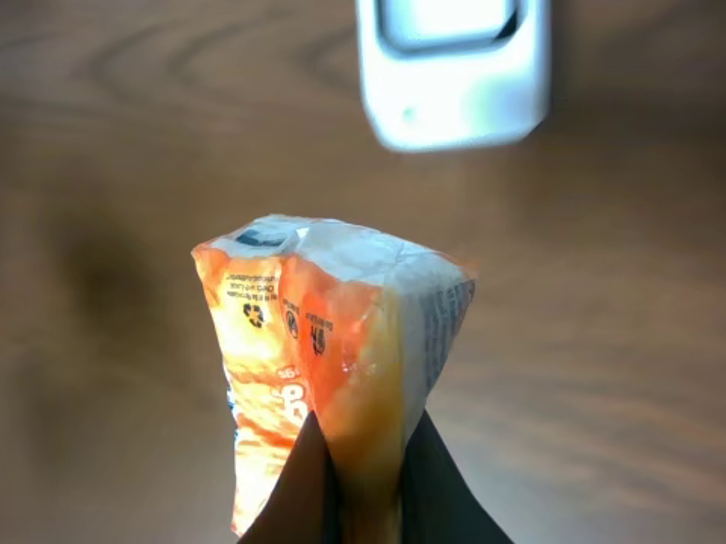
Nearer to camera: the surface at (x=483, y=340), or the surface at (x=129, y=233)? surface at (x=483, y=340)
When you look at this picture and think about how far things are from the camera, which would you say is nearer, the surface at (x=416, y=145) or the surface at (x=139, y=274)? surface at (x=416, y=145)
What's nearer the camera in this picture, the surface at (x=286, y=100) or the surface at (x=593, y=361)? surface at (x=593, y=361)
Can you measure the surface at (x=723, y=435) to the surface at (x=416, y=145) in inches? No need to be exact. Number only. 9
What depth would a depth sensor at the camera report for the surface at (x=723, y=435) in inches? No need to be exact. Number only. 9
